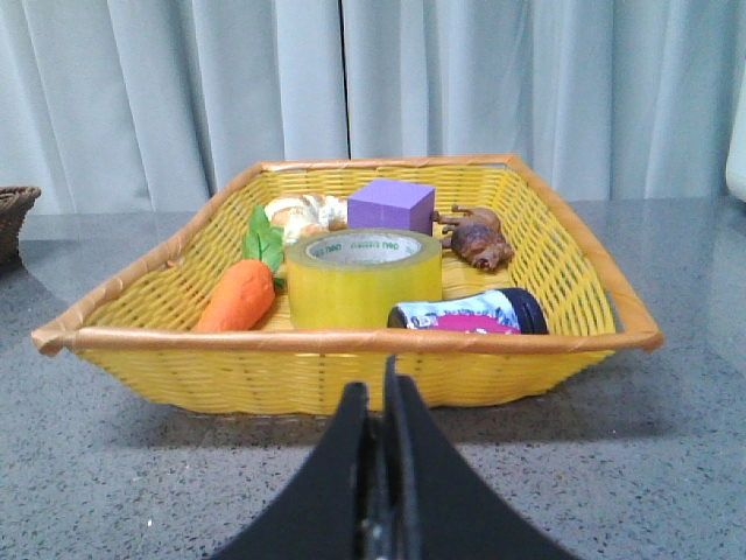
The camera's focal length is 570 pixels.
Question: To shove the basket at (x=190, y=364) toward the middle of the image, which side of it do you press on, left or right?
Answer: Left

Question: If you nudge a selection box from the toy carrot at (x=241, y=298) to the purple block at (x=389, y=203) on this image using arrow keys, do you press right or left?
Answer: Right

Question: To slide the toy carrot horizontally in the image until it touches the purple block at (x=389, y=203), which way does the toy carrot move, right or left?
Answer: Right

